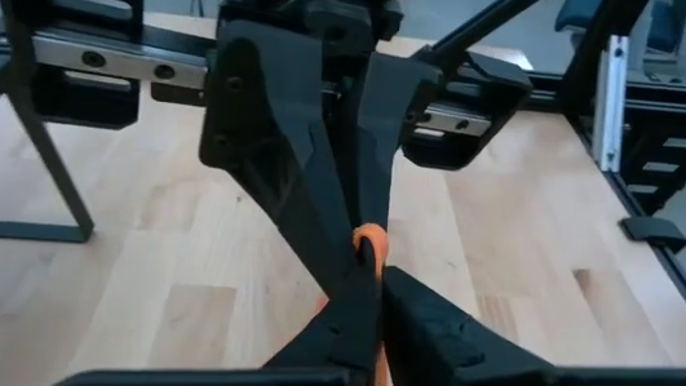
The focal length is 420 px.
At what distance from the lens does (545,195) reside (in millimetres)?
424

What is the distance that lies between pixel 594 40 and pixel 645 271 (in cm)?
27.3

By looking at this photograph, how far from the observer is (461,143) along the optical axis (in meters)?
0.202

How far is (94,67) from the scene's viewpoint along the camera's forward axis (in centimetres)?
12.6

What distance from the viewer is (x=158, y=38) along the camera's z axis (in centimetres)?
13.5

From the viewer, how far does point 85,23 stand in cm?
12.5

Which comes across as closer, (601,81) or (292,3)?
(292,3)

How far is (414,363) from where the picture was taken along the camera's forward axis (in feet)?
0.238

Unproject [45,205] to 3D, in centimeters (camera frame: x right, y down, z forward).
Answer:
(-25.1, 1.1, 34.8)

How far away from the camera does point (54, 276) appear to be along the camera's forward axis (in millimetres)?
303

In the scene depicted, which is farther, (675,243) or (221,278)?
(675,243)

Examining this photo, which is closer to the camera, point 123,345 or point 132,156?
point 123,345

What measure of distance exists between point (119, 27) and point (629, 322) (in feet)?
1.267

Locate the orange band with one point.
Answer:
(371, 235)

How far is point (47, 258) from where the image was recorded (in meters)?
0.313

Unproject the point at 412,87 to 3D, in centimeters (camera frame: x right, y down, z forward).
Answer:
(2.3, -3.5, 13.8)

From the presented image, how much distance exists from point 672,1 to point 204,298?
77.83 inches

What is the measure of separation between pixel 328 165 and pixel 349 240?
2.2 cm
